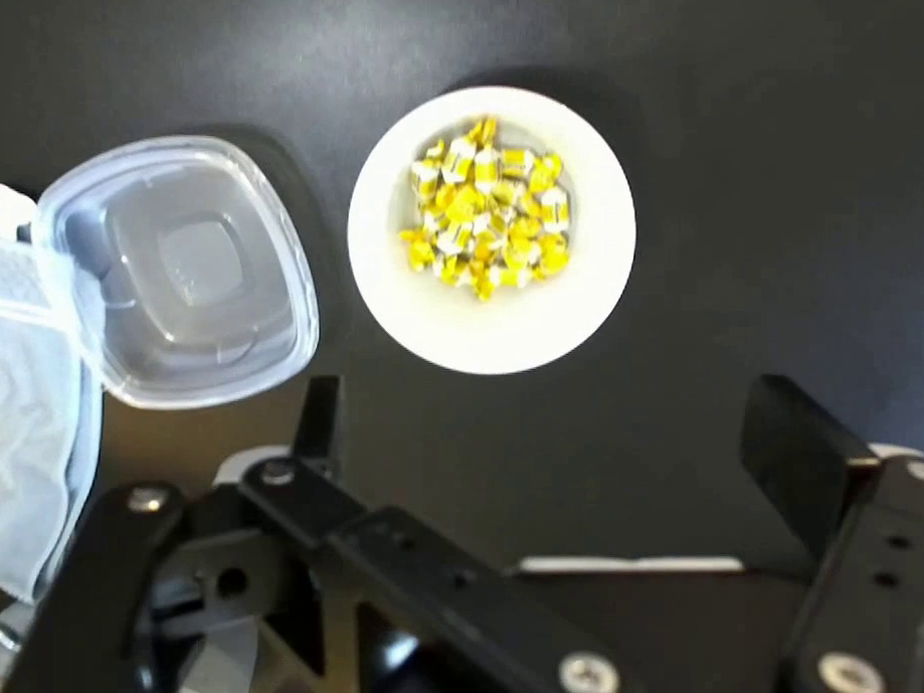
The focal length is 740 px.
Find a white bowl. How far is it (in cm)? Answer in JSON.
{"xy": [503, 336], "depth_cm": 45.7}
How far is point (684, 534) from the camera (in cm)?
56.6
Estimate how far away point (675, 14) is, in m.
0.43
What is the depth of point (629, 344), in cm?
51.1
